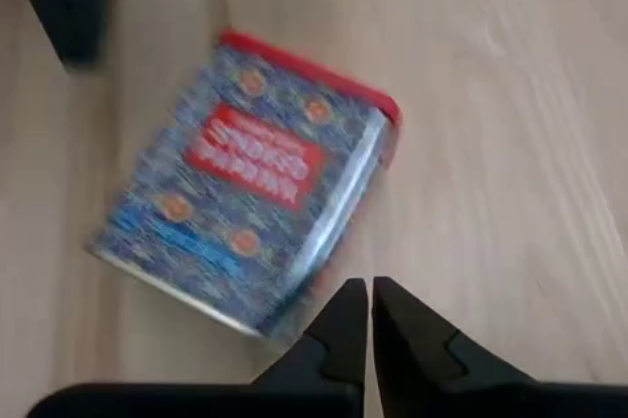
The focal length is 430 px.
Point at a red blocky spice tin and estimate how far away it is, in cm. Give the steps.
Position in the image: (228, 220)
Endpoints: (181, 298), (320, 67)
Span in pixels = √((320 - 181)² + (298 - 67)²) = 270 px
Actual span ≈ 7.6 cm
Distance from the camera = focal length · actual span / span in pixels = 430 · 7.6 / 270 = 12.1 cm
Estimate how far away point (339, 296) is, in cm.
9.1
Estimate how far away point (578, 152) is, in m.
0.17
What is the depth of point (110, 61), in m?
0.19
